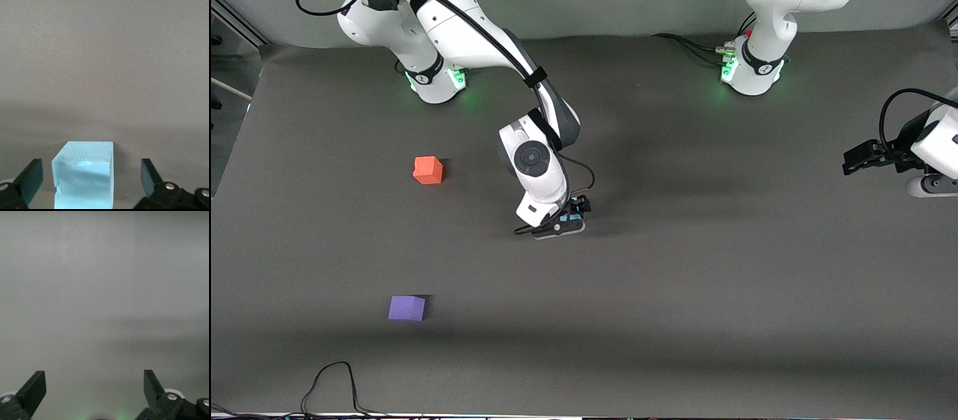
<question>Quick one: the spot at pixel (76, 34) nearer the lens than the blue block located at (84, 174)?</question>
<answer>no</answer>
<question>How far is the spot at pixel (201, 193) located from the blue block located at (84, 174)?</question>
<answer>Looks like 9.6 centimeters.</answer>
<question>Tell me how far into the scene the spot at pixel (187, 30) sits, measured from the camera.</question>
<answer>The camera is 19.7 centimeters from the spot at pixel (187, 30).</answer>
<question>Which is the more faraway one, the spot at pixel (104, 27) or the spot at pixel (201, 193)?</question>
<answer>The spot at pixel (104, 27) is the more distant one.</answer>
<question>Distance between the spot at pixel (187, 30) and the spot at pixel (76, 34) please</question>
<answer>About 12.9 centimeters.</answer>
